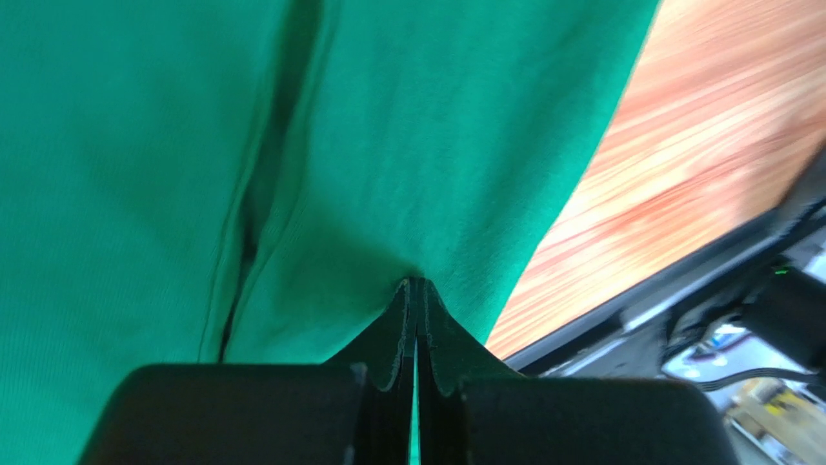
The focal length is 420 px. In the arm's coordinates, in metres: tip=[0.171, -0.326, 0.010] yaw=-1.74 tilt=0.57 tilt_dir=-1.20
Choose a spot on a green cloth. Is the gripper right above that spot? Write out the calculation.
Green cloth: at (353, 137)
Where the gripper would land: (409, 280)
Offset right in the picture ≈ -0.018 m
Offset up in the picture ≈ 0.058 m
Picture right, in the arm's axes = (cos(yaw), sin(yaw)) = (cos(-1.74), sin(-1.74)) = (-0.168, -0.986)
Picture up, in the arm's axes = (-sin(yaw), cos(yaw)) = (0.986, -0.168)
Move = offset right * picture right + offset up * picture up = -0.018 * (-0.168, -0.986) + 0.058 * (0.986, -0.168) = (0.060, 0.008) m
Target = tip + move = (0.171, -0.326) + (0.060, 0.008) = (0.231, -0.318) m
Distance to move = sqrt(0.060^2 + 0.008^2) = 0.061 m
Lined up (within 0.02 m)? 0.061 >= 0.02, so no
